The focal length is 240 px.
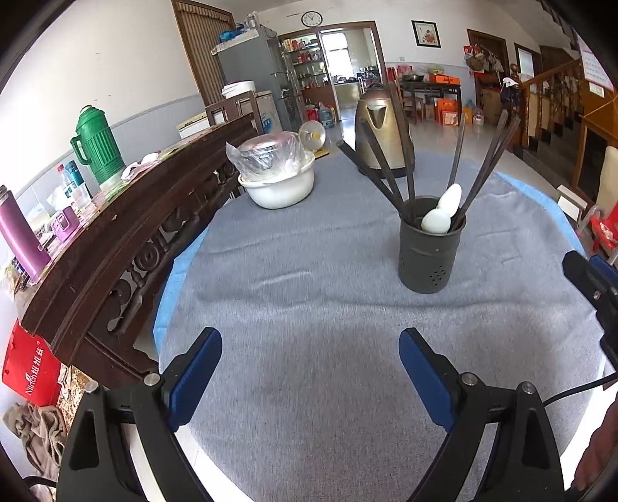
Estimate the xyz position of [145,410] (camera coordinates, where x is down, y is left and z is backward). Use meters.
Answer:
(0.045, 0.051, -0.050)

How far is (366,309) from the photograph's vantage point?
0.28 m

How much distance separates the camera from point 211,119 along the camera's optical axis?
1.29 meters

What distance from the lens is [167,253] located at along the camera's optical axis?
0.45 meters

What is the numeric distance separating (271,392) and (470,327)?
0.24 m

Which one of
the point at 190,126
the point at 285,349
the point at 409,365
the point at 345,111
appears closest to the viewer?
the point at 409,365

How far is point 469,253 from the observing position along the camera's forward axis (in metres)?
0.30

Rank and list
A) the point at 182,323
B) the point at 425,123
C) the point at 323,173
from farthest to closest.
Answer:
the point at 425,123 → the point at 323,173 → the point at 182,323

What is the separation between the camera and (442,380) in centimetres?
6.4

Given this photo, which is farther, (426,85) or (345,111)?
(345,111)

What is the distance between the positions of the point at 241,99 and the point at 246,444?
5.526 ft

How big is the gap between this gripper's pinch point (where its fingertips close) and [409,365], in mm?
62

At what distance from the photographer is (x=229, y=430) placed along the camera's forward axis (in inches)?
8.02

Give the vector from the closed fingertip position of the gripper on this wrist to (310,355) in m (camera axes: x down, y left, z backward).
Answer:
(0.068, -0.002, -0.126)

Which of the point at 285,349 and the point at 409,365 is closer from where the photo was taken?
the point at 409,365

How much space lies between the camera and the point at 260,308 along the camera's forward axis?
321 millimetres

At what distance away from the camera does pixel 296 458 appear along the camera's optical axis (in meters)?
0.17

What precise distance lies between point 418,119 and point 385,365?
14.066 ft

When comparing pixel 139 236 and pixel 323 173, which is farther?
pixel 323 173

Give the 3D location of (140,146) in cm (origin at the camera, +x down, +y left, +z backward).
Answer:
(-82.8, 117.4, -119.2)

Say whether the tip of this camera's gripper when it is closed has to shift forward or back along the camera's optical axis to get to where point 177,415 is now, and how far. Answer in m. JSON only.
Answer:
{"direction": "back", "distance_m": 0.072}

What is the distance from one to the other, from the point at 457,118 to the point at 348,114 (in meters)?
2.04

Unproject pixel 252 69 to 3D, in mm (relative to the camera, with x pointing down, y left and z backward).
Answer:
(-2213, 636, -1952)

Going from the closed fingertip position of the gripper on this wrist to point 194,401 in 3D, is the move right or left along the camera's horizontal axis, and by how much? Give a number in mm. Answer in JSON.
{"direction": "left", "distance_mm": 43}

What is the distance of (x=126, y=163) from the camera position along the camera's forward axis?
3.621 ft

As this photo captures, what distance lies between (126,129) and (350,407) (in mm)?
1845

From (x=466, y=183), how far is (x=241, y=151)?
505 millimetres
